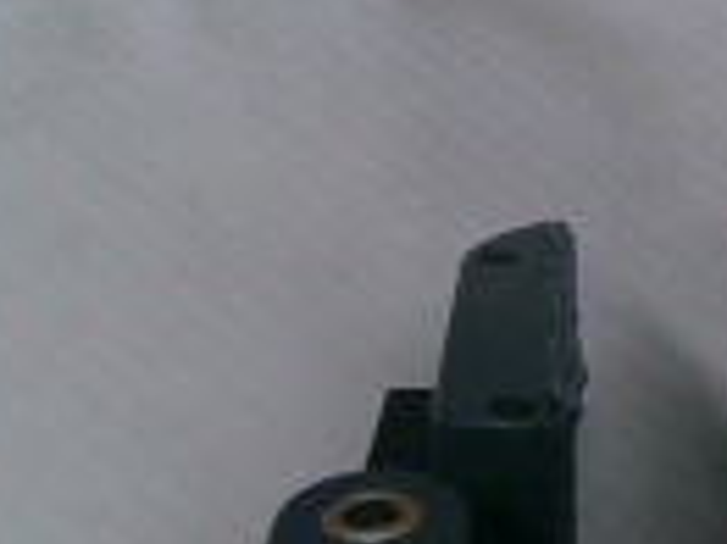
Looking at pixel (x=407, y=63) and pixel (x=468, y=485), what sits nearer the lens is pixel (x=468, y=485).
Looking at pixel (x=147, y=507) and the cloth at (x=80, y=47), what sits nearer the lens is pixel (x=147, y=507).
Looking at pixel (x=380, y=24) and pixel (x=169, y=502), what sits nearer the lens is pixel (x=169, y=502).
Along the camera's viewing axis, pixel (x=602, y=258) is 4.6 inches out.
